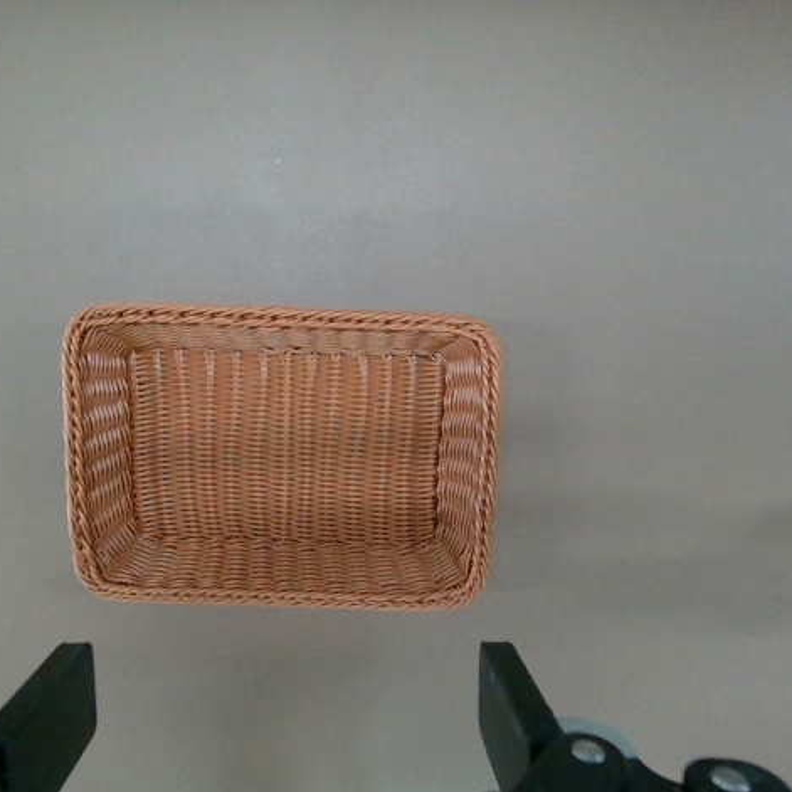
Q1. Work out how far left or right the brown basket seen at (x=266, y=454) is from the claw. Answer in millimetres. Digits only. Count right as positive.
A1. -46

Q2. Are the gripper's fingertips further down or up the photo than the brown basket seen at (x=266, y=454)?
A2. down

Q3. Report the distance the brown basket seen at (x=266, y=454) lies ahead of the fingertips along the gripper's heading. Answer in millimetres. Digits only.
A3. 412

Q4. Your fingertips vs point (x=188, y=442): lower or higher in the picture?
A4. lower

